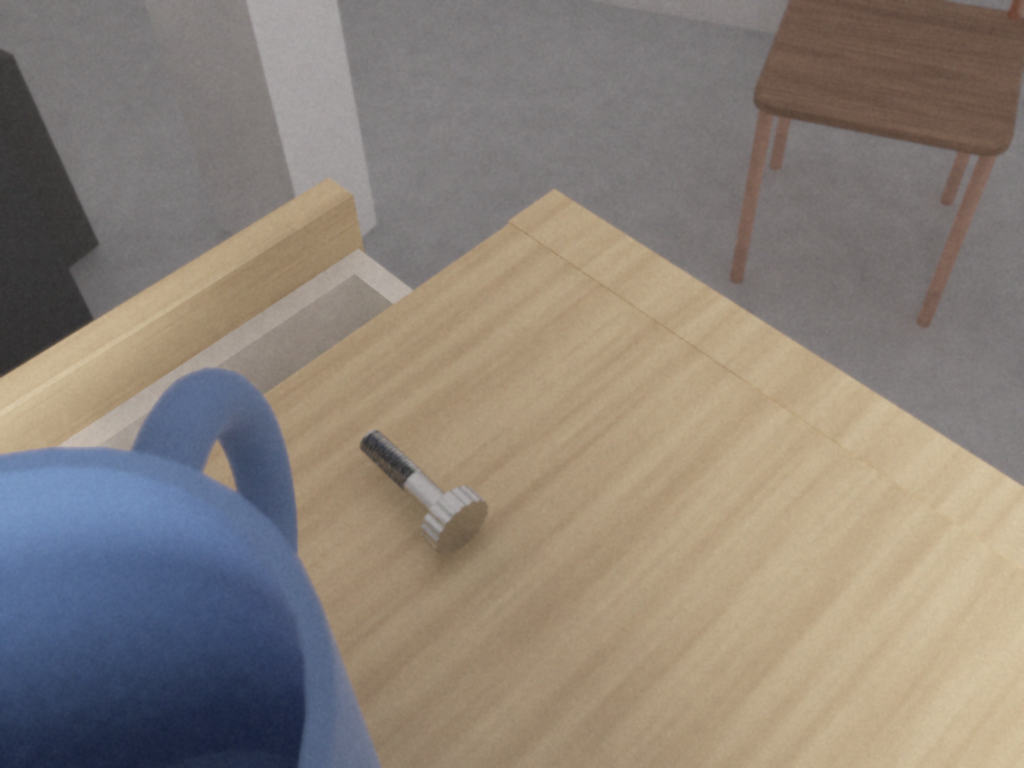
camera-to-point at (209, 290) distance: 31 cm.
deeper of the bolt located at (442, 508) and the mug located at (167, 601): The bolt.
the point at (759, 424) vs the point at (236, 603) farther: The point at (759, 424).
